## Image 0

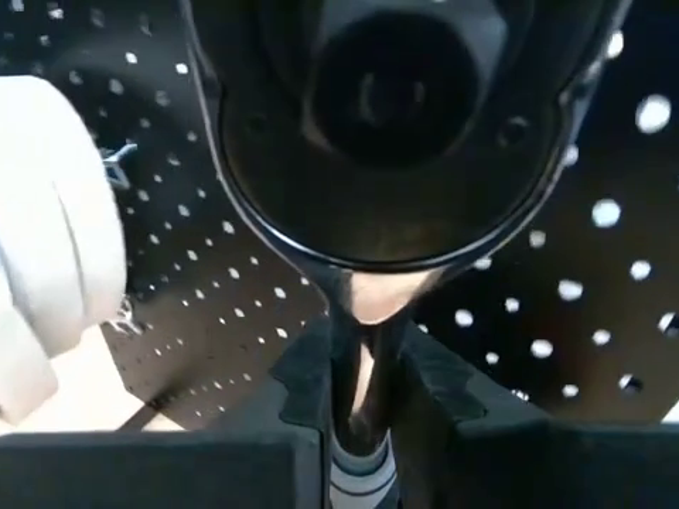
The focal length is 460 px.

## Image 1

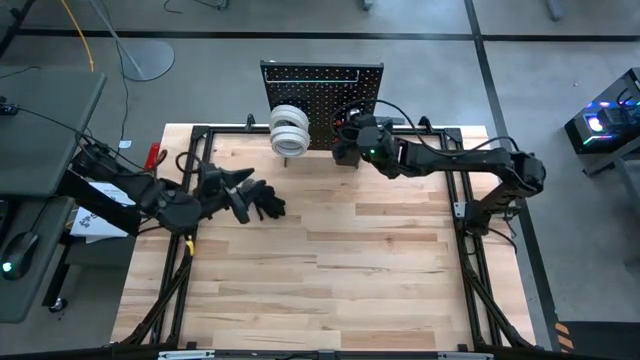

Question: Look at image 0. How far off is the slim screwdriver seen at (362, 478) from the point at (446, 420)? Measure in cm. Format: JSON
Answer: {"value_cm": 4.1}

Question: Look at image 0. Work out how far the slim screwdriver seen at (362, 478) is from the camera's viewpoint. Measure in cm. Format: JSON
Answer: {"value_cm": 9.5}

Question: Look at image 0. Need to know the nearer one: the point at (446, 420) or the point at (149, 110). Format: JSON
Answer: {"value": "point at (446, 420)"}

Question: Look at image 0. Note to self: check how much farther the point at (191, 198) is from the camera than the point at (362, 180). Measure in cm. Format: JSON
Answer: {"value_cm": 13.1}

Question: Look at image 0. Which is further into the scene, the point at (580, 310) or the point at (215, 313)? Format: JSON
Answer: {"value": "point at (215, 313)"}

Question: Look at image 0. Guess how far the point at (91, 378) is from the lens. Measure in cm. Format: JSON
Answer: {"value_cm": 40.6}

